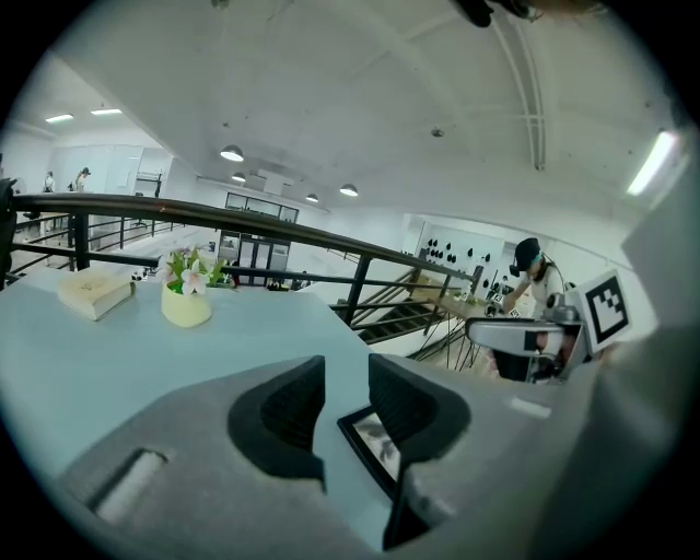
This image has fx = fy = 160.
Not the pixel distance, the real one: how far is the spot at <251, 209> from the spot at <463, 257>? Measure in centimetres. roughly 787.4 centimetres
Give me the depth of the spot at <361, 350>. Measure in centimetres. roughly 41.5 centimetres
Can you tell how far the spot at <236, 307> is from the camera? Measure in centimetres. roughly 42.1 centimetres
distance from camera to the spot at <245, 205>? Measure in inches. roughly 212.5 inches
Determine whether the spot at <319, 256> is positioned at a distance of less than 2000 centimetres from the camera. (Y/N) Y
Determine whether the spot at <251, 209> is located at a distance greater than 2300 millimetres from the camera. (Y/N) Y
